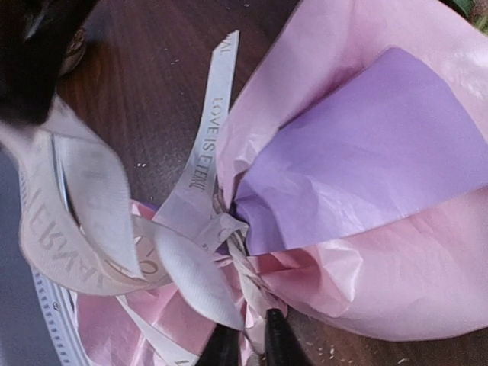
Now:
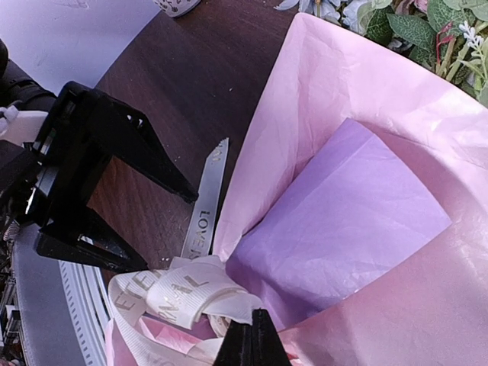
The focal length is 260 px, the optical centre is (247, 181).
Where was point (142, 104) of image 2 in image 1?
[143, 8]
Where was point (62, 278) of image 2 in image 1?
[18, 188]
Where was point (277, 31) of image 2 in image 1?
out of view
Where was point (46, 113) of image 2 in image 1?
out of view
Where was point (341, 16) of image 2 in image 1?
out of view
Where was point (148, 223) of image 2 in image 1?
[128, 125]
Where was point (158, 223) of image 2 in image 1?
[141, 126]
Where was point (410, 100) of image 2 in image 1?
[448, 44]
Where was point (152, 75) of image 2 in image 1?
out of view
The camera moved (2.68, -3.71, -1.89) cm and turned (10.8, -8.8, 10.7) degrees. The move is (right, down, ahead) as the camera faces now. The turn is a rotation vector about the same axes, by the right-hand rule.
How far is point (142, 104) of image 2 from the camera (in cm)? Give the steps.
Match in image 1: (143, 8)
Lens distortion: too large to triangulate
Estimated depth ~ 35.6 cm
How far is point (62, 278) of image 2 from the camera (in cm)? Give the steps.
Match in image 1: (18, 188)
Lens distortion: too large to triangulate
Estimated depth ~ 35.2 cm
